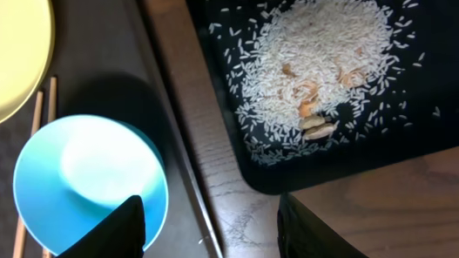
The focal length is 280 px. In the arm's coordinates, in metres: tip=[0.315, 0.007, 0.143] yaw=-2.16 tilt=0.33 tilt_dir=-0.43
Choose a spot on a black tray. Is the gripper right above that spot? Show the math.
Black tray: at (445, 84)
Spot straight below the gripper: (215, 136)
Error right in the picture ~ 0.187 m
Error up in the picture ~ 0.047 m
Picture right, in the arm's axes = (cos(yaw), sin(yaw)) = (cos(-2.16), sin(-2.16)) = (-0.556, -0.831)
Picture up, in the arm's axes = (-sin(yaw), cos(yaw)) = (0.831, -0.556)
Move = error right * picture right + error up * picture up = 0.187 * (-0.556, -0.831) + 0.047 * (0.831, -0.556) = (-0.065, -0.182) m
Goal = tip + move = (0.315, 0.007) + (-0.065, -0.182) = (0.250, -0.175) m
Distance to move = sqrt((-0.065)**2 + (-0.182)**2) = 0.193 m
Lined up (within 0.02 m)? 0.193 >= 0.02, so no
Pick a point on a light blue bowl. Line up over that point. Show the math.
Light blue bowl: at (89, 163)
Spot straight below the gripper: (215, 136)
Error right in the picture ~ -0.115 m
Error up in the picture ~ -0.026 m
Picture right, in the arm's axes = (cos(yaw), sin(yaw)) = (cos(-2.16), sin(-2.16)) = (-0.556, -0.831)
Picture up, in the arm's axes = (-sin(yaw), cos(yaw)) = (0.831, -0.556)
Move = error right * picture right + error up * picture up = -0.115 * (-0.556, -0.831) + (-0.026) * (0.831, -0.556) = (0.042, 0.110) m
Goal = tip + move = (0.315, 0.007) + (0.042, 0.110) = (0.357, 0.117) m
Distance to move = sqrt(0.042**2 + 0.110**2) = 0.118 m
Lined up to begin with (within 0.02 m)? 0.118 >= 0.02, so no
